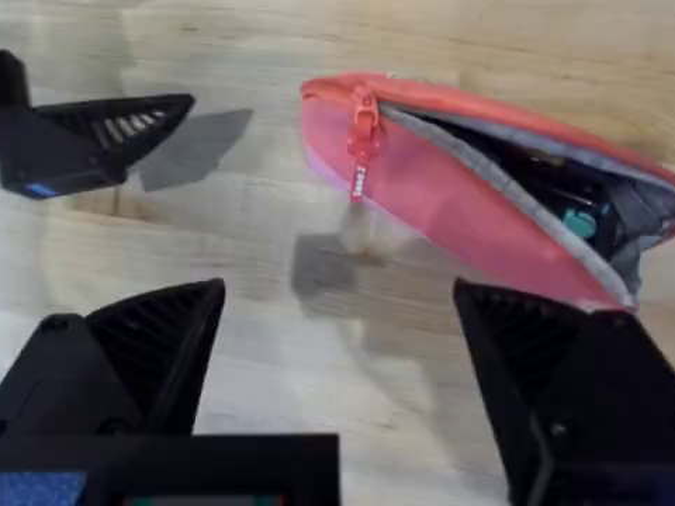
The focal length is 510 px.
Query: Which is closer to the camera if you compare the pouch located at (464,183) and the spot at pixel (553,90)?
Result: pouch located at (464,183)
Query: Give me the difference in range between the spot at pixel (76,284) and the counter located at (578,55), the first being farther. Measure in meters. Just the number.
Result: 0.073
Query: Length of the straight line joining the counter located at (578,55) and the pouch located at (464,183), in meters? Just the number.
Result: 0.138
Query: How far are the spot at pixel (266,132) and the spot at pixel (253,383) from each other, in meters? Just the number.
Result: 0.188
Query: Is the spot at pixel (397,340) less than 0.8 metres away from where the picture was taken? (yes/no)
Result: Yes.
Query: what is distance between the spot at pixel (76,284) and the spot at pixel (18,249)
Measure in meters. Just the number.
Result: 0.058
Query: How far into the scene is the spot at pixel (253,383), counting from the camera, in meters? Just the number.
Result: 0.391
